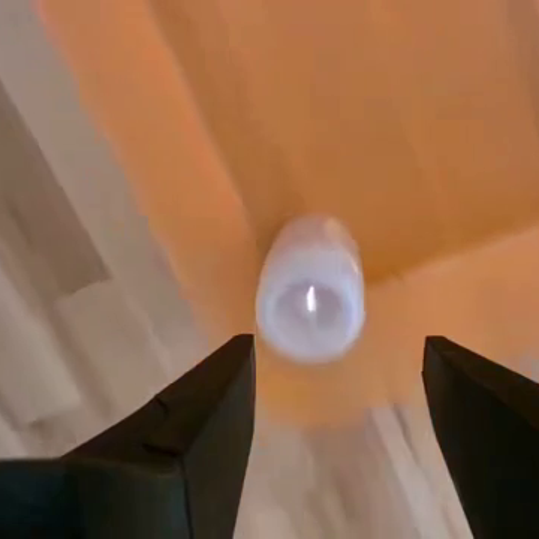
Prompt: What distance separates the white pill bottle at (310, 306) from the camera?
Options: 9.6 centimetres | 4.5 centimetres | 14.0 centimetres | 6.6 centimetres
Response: 14.0 centimetres

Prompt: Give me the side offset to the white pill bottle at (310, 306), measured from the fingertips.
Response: 0.8 centimetres to the left.

